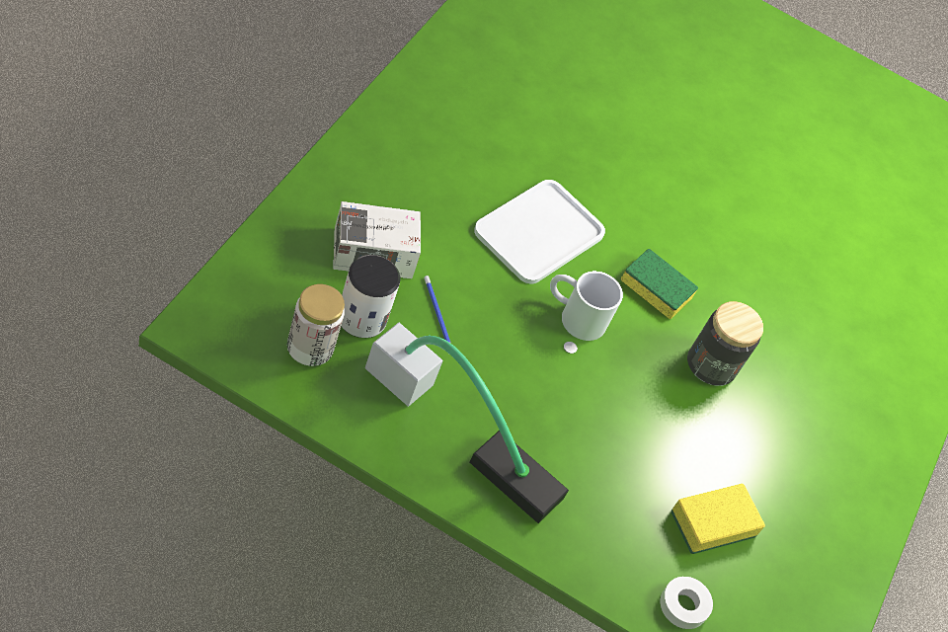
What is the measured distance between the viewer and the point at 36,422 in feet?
8.88

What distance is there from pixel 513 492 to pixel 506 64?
85.2cm

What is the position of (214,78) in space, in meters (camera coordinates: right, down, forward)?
(-0.578, -0.530, 3.300)

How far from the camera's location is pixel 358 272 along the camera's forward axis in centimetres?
207.7

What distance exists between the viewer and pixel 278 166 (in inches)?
125.85

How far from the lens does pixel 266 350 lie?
2.10 metres

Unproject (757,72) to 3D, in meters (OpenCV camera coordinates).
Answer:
(0.518, -0.444, 2.697)

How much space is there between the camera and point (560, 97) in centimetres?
253.7

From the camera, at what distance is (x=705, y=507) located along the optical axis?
2076 mm

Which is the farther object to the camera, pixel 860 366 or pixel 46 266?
pixel 46 266

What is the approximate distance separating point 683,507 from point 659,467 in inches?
3.55

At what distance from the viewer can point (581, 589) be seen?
2.00m

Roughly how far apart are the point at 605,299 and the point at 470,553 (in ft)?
2.36

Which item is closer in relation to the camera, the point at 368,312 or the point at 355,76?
the point at 368,312

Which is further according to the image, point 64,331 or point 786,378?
point 64,331

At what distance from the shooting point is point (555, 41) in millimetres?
2616

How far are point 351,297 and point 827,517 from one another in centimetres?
76.3
